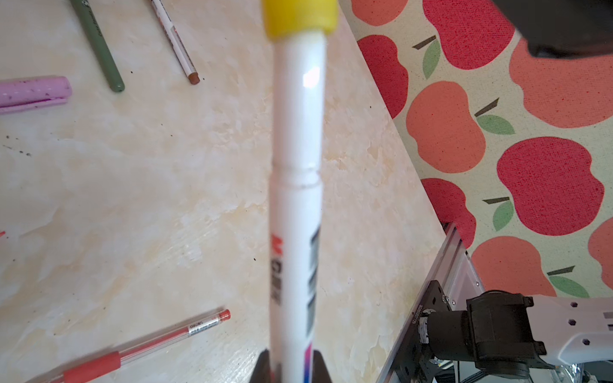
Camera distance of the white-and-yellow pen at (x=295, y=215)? 53 mm
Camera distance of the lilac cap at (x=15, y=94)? 179 mm
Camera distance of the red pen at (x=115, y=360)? 176 mm
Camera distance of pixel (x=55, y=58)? 212 mm
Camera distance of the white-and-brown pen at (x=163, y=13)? 283 mm
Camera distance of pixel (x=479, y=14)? 556 mm
